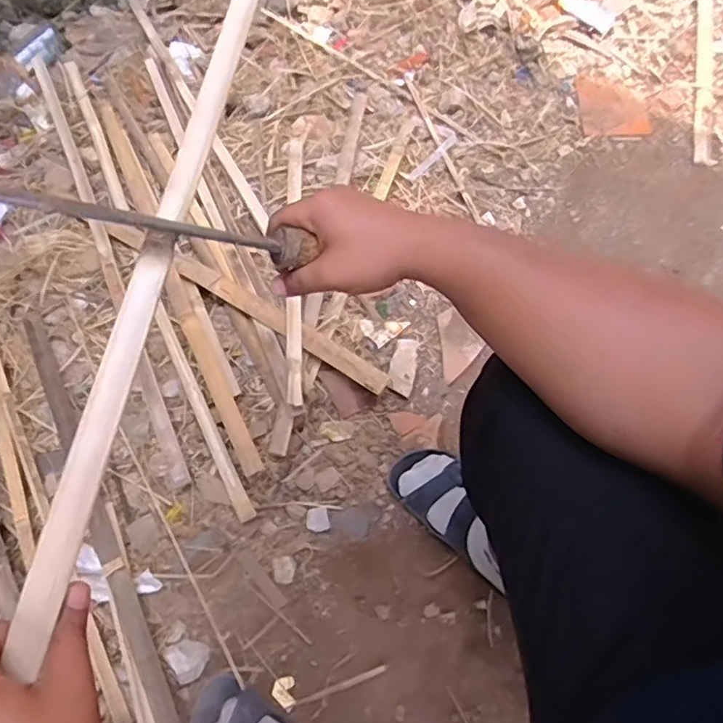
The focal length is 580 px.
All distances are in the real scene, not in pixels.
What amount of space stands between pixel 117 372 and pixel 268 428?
1.643 ft

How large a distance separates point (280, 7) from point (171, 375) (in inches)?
33.39

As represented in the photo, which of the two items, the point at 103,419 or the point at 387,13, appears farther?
the point at 387,13

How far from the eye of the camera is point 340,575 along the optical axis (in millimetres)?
806

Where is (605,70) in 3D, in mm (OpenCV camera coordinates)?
(497, -599, 1207)

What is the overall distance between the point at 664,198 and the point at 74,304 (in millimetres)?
1037

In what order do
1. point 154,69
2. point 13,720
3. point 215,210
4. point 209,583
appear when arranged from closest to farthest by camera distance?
point 13,720, point 209,583, point 215,210, point 154,69

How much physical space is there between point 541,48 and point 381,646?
115.8 centimetres

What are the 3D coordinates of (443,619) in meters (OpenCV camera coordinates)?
(0.105, 0.338, 0.781)

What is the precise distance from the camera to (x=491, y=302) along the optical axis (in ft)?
1.33

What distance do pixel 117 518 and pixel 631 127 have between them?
1149 millimetres

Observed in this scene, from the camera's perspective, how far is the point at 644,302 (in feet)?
1.24

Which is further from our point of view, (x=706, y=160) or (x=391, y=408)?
(x=706, y=160)

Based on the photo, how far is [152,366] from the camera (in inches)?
35.36

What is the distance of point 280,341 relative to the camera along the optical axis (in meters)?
0.89

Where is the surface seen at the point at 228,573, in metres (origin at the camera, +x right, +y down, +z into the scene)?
(-0.185, 0.289, 0.794)

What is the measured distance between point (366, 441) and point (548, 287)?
53.2 cm

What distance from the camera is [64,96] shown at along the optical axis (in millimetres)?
1125

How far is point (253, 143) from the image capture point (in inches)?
42.41

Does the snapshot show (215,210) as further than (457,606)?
Yes

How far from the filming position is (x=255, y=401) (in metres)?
0.89

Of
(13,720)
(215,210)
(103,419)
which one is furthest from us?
(215,210)

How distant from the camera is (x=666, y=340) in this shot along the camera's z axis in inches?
14.38
